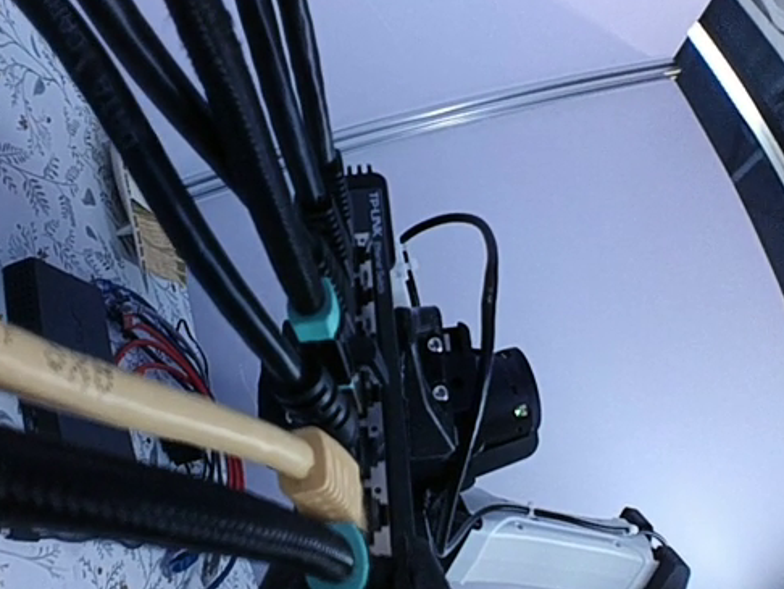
Find: distance between gripper tips and the tan plug at <331, 473>.
[A] 42 mm
[B] 66 mm
[C] 27 mm
[D] 101 mm
C
